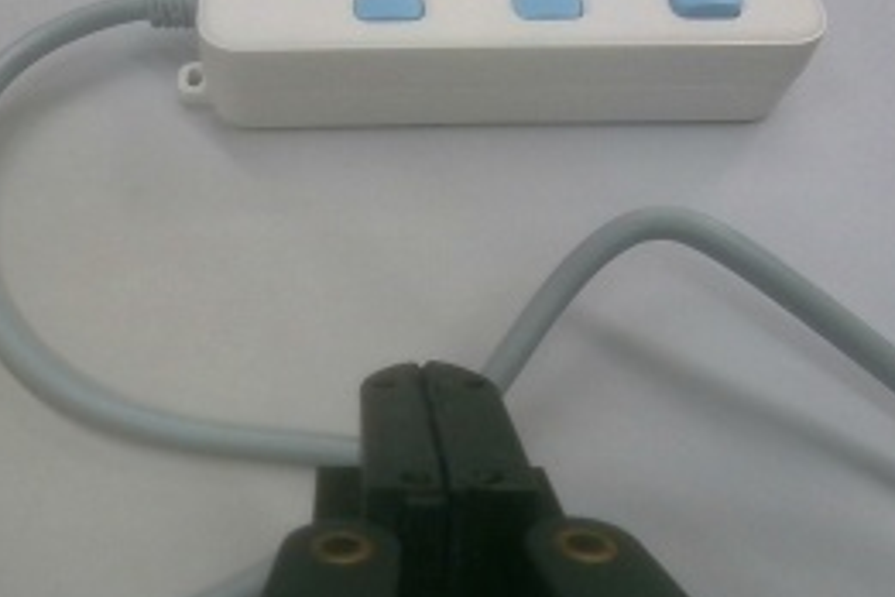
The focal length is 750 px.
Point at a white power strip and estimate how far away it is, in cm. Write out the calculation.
Position in the image: (344, 42)
Opposite edges: (204, 44), (814, 44)
Span in pixels = 814 - 204 = 610 px
Physical span ≈ 15.7 cm
Depth = focal length × physical span / span in pixels = 750 × 15.7 / 610 = 19.3 cm
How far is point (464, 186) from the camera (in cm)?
20.5
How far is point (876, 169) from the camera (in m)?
0.21
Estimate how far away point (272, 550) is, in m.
0.16
